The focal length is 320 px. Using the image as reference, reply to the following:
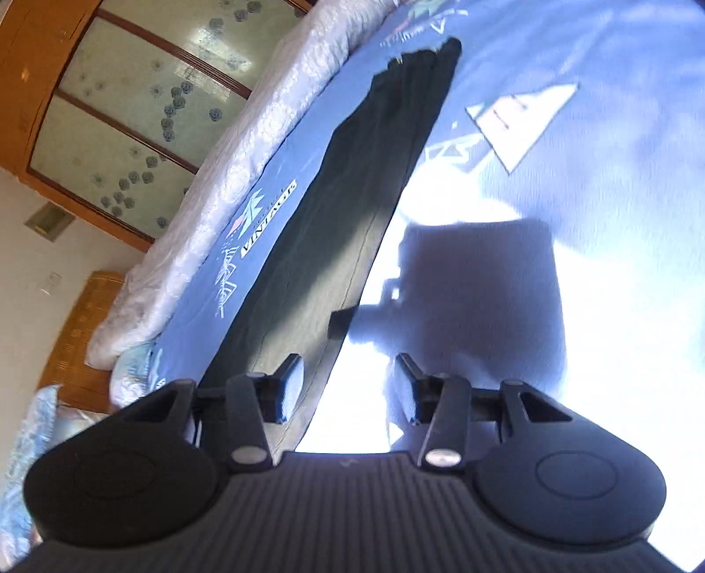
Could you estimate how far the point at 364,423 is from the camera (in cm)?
21.3

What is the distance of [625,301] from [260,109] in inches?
37.00

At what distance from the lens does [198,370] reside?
0.551m

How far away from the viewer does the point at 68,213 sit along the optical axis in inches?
70.23

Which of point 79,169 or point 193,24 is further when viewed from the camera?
point 79,169

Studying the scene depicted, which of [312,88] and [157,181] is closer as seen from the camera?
[312,88]

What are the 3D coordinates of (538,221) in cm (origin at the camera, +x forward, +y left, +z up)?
(17.3, -11.7, 3.7)

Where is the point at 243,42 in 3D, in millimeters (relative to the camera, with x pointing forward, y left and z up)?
(1606, 643, 1528)

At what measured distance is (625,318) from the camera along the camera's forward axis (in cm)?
11.2

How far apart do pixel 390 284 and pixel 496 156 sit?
0.132 metres

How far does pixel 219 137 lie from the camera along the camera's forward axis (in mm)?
1968

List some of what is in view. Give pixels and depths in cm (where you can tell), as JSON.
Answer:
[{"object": "sheet", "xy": [573, 353], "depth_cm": 12.8}, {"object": "pants", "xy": [353, 176]}]

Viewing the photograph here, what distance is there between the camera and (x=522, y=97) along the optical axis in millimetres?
217

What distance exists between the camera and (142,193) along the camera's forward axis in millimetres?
2016

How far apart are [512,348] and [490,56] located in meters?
0.312

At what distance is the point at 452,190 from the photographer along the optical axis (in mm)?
246

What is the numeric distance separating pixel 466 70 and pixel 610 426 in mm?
362

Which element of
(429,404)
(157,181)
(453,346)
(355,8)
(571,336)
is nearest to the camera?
(429,404)
